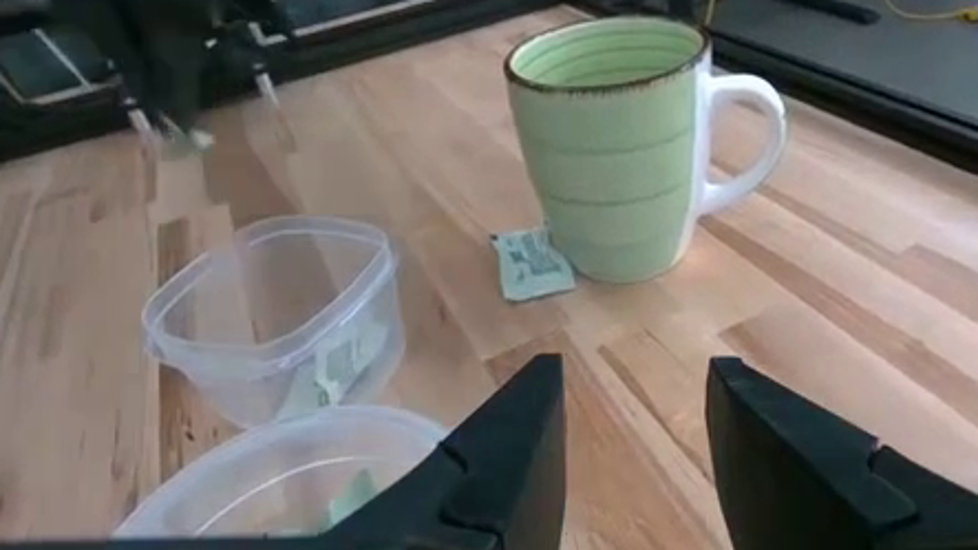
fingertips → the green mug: 0.188 metres
